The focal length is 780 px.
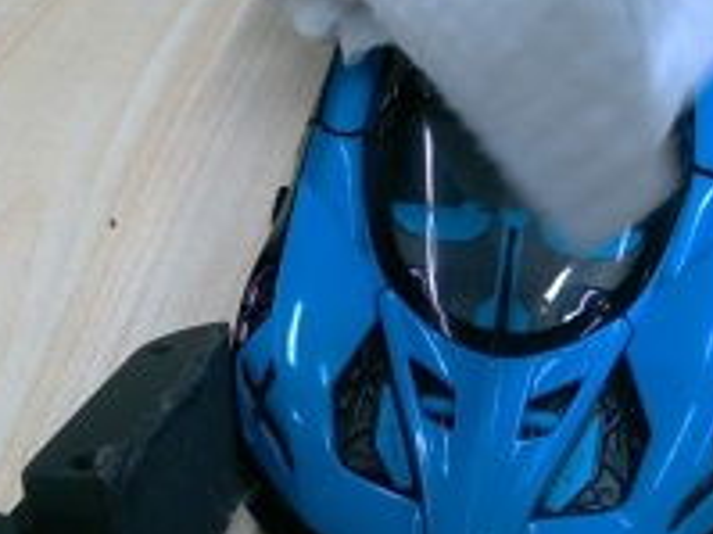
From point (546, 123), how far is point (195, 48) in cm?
9.6

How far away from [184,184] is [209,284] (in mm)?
22

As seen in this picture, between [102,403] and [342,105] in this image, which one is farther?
[342,105]

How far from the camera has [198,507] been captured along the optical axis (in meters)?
0.078

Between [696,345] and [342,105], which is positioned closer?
[696,345]

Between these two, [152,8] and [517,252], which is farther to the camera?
[152,8]

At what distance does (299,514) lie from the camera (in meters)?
0.086

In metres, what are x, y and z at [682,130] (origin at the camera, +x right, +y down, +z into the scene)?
(0.040, -0.017, 0.094)

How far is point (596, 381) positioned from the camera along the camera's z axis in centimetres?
8.3

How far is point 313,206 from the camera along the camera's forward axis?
0.314 feet

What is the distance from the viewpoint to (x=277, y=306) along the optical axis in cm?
9.0

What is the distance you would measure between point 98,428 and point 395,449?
32mm

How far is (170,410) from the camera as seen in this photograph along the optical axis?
7.2 centimetres

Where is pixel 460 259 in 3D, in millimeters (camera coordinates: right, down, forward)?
(12, -1, 91)

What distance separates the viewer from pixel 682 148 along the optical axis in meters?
0.093

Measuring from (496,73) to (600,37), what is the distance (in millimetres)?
11

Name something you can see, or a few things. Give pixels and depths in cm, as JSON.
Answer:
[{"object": "glossy blue toy car", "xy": [496, 431], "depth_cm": 8.2}]

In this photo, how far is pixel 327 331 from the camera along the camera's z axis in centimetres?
8.9
